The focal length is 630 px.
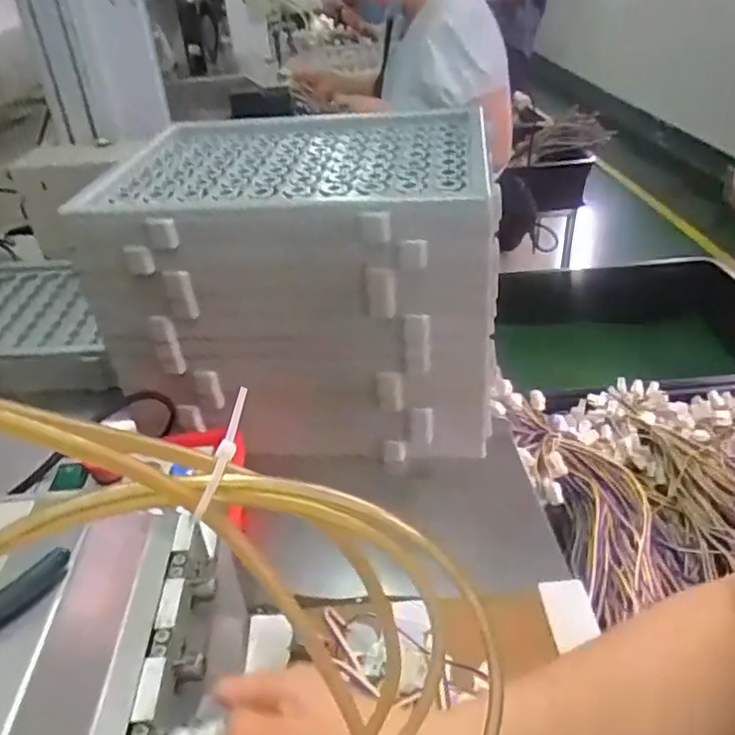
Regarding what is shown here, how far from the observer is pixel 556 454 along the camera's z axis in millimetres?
754

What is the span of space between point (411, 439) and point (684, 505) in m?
0.37

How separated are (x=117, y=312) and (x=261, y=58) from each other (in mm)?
1101

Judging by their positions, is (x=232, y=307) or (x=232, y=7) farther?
(x=232, y=7)

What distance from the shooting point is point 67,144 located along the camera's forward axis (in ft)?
3.66

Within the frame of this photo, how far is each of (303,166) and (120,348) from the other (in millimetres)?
270

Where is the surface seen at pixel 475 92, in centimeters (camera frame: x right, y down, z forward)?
(20.8, -53.1, 122.3)

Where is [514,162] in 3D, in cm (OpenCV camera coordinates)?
(48.7, -67.7, 208.5)

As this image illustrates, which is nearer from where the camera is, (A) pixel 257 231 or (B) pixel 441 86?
(A) pixel 257 231

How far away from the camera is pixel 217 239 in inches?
22.57

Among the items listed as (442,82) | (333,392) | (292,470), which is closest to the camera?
(333,392)

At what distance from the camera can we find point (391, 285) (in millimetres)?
576

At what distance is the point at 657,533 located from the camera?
800mm

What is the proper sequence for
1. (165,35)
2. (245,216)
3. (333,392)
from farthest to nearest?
(165,35)
(333,392)
(245,216)

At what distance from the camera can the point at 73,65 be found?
3.428 ft

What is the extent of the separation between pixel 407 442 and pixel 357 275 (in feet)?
0.73

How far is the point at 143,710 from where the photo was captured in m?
0.27

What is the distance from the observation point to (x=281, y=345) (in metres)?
0.64

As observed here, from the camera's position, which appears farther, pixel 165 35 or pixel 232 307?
pixel 165 35

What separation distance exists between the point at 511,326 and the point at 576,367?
0.17 meters

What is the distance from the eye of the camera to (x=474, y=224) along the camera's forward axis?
55.7cm

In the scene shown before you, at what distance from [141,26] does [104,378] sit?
0.64m

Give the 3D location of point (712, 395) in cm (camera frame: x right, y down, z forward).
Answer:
(51.3, 4.2, 94.0)
